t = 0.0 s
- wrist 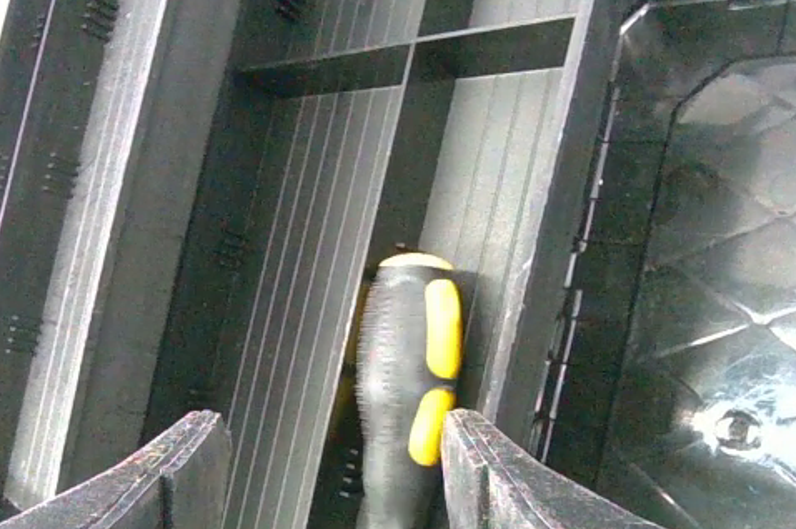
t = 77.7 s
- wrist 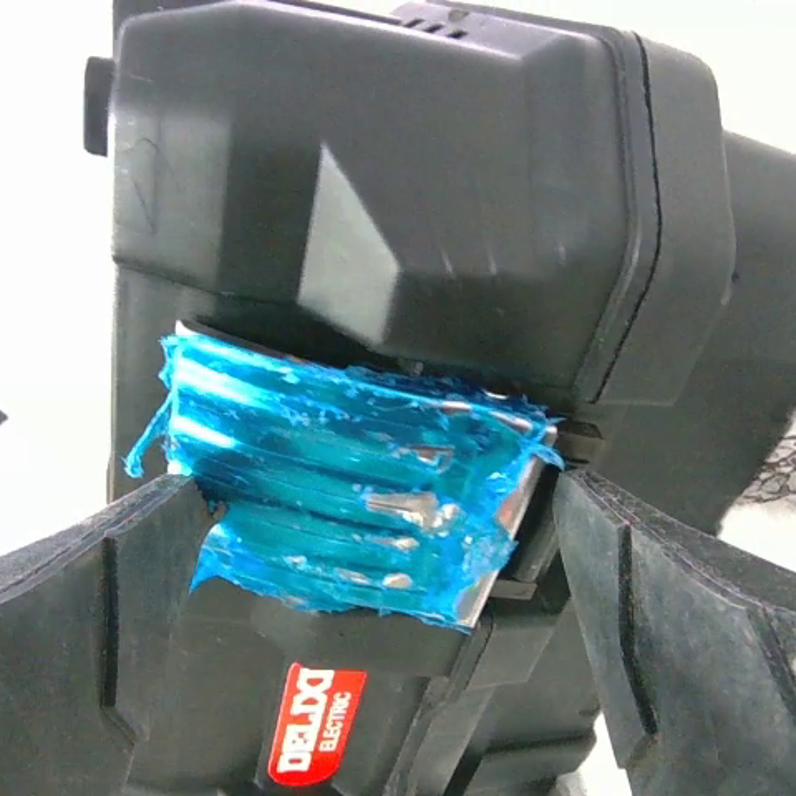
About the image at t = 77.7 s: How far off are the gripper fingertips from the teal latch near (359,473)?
0.6 centimeters
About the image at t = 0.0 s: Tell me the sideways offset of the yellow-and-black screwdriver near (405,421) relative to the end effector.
1.9 centimeters right
